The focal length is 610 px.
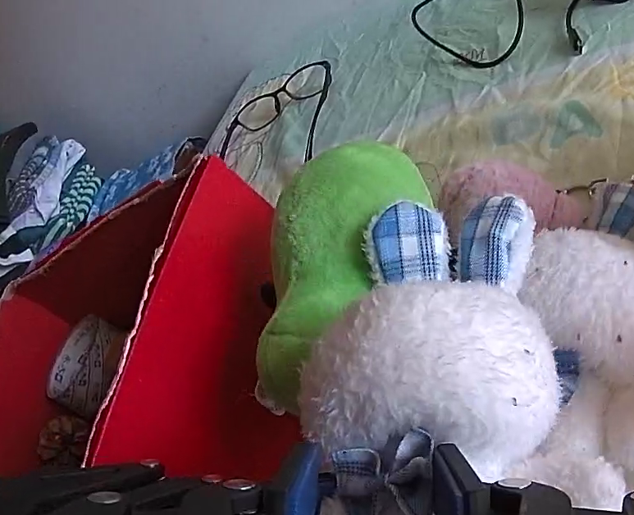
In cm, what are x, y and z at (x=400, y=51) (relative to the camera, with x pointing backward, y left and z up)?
(-55.8, -7.6, 19.7)

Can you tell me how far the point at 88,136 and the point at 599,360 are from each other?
41.01 inches

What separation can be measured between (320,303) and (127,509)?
0.153 metres

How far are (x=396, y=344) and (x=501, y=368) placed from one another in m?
0.029

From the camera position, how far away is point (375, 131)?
497 millimetres

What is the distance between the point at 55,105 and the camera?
1009 millimetres

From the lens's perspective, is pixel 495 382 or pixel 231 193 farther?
pixel 231 193

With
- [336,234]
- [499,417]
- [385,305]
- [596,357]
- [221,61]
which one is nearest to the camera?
[499,417]

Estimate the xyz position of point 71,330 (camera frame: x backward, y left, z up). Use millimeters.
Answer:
(-537, 230, -64)

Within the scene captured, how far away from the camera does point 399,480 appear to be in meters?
0.131

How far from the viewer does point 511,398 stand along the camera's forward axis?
15.0cm

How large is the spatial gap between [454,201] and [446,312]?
5.39 inches

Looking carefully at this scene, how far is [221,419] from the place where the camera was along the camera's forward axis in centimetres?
29.1

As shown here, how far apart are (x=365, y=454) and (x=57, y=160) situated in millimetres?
933

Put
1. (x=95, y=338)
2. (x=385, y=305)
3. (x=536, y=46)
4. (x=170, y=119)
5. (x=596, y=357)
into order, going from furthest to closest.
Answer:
(x=170, y=119)
(x=95, y=338)
(x=536, y=46)
(x=596, y=357)
(x=385, y=305)

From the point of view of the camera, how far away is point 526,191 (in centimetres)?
27.7

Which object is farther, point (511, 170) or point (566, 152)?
point (566, 152)

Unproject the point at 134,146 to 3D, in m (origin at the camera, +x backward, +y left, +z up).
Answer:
(-1.050, 0.327, 0.201)

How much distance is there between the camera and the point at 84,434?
46.4 centimetres

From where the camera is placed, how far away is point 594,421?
19.6cm

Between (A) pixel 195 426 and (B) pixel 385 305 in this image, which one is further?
(A) pixel 195 426

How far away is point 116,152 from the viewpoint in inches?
42.46

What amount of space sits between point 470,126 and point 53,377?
402 mm
